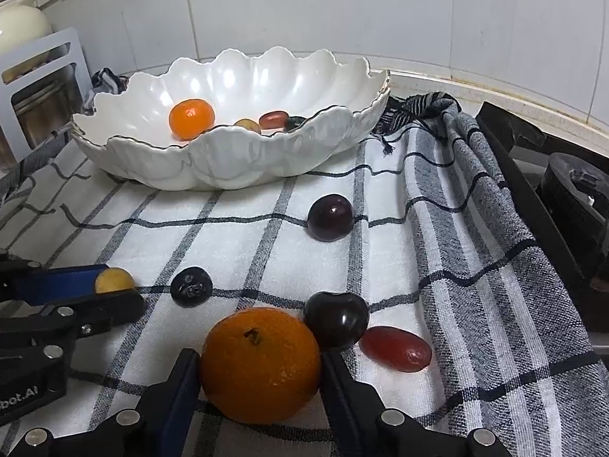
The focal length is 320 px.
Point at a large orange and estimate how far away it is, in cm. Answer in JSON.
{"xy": [259, 365], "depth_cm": 10.2}
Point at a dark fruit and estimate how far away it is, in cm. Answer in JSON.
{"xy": [328, 218], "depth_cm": 17.9}
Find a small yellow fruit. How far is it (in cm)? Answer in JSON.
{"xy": [110, 280], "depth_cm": 15.4}
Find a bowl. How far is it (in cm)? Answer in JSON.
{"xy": [127, 138], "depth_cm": 16.1}
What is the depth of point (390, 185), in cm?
22.6
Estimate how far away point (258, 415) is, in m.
0.10
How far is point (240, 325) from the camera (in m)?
0.11
